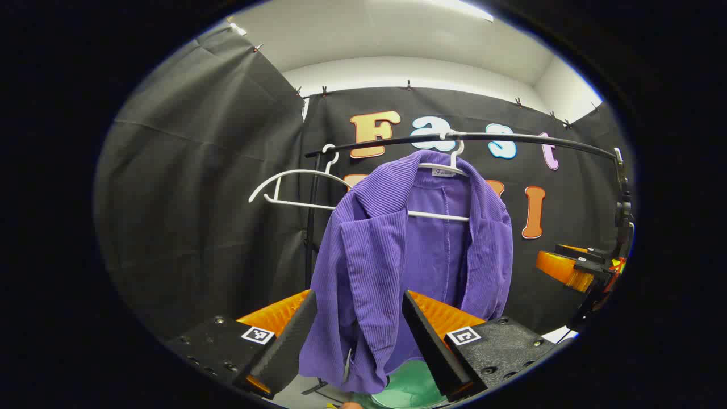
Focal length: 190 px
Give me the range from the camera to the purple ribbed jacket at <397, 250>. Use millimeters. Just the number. 227
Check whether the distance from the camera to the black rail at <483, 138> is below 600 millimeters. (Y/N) Y.
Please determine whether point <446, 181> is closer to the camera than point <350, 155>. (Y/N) Y.
